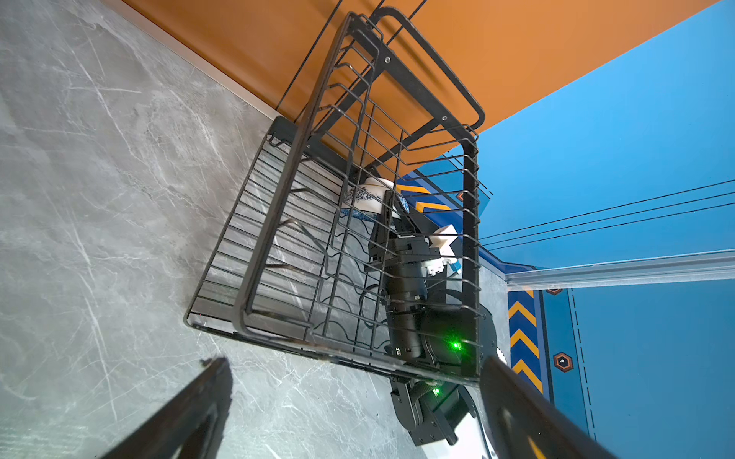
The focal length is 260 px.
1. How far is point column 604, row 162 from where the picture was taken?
42.7 centimeters
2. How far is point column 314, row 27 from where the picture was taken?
34.3 centimeters
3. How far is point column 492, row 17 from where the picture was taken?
29.4 centimeters
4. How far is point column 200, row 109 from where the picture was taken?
37.5 centimeters
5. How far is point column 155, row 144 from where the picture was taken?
33.3 centimeters
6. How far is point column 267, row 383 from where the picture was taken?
34.6 centimeters
